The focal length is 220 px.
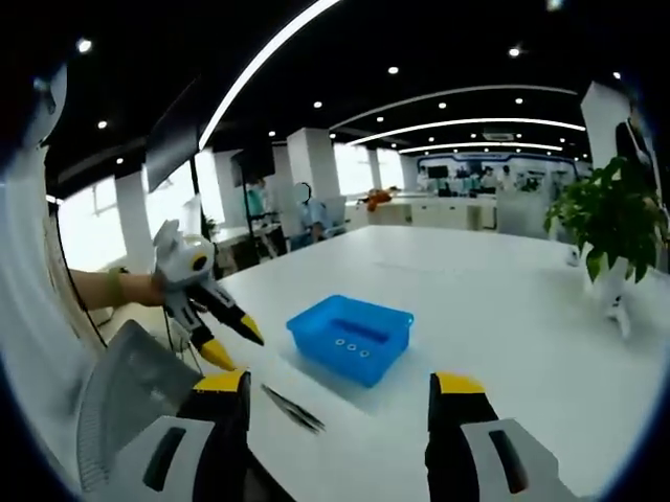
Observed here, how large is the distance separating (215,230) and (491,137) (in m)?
5.905

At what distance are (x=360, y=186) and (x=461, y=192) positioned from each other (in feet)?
8.452

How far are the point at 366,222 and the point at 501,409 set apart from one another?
3.220 m

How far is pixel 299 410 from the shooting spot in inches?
9.26

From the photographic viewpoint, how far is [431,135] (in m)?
4.673

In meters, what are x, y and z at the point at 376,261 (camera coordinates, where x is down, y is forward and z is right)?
(-0.018, 0.716, 0.125)

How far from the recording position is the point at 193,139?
0.589m

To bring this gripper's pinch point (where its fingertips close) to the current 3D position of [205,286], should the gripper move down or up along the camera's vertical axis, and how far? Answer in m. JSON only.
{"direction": "up", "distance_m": 0.036}

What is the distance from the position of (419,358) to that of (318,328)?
0.603 feet

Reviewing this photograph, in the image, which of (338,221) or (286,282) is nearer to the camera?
(286,282)

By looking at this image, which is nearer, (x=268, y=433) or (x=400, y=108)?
(x=268, y=433)

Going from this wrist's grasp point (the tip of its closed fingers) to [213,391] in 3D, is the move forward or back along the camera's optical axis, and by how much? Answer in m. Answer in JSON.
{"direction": "back", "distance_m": 0.052}

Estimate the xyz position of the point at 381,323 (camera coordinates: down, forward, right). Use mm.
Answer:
(93, 354, 72)

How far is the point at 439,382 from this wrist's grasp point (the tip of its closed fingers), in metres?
0.059

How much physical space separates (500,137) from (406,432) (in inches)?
225.97

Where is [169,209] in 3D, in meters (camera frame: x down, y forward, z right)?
(-1.076, 3.137, -3.132)

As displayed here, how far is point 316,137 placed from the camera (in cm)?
363.8

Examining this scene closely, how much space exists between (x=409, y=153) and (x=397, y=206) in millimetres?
3500

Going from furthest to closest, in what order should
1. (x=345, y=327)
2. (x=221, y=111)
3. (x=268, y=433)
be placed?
(x=221, y=111), (x=345, y=327), (x=268, y=433)

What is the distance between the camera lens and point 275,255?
7.965ft

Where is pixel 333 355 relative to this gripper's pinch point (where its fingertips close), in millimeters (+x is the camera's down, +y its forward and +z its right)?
(57, 159, -10)

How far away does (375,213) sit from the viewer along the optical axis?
316.4cm

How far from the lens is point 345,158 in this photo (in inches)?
199.47

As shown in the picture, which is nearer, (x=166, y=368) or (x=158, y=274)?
(x=158, y=274)

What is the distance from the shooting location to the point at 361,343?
1.136ft

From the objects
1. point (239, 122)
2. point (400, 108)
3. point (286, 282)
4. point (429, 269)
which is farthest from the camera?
point (400, 108)

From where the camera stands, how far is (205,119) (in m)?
2.461
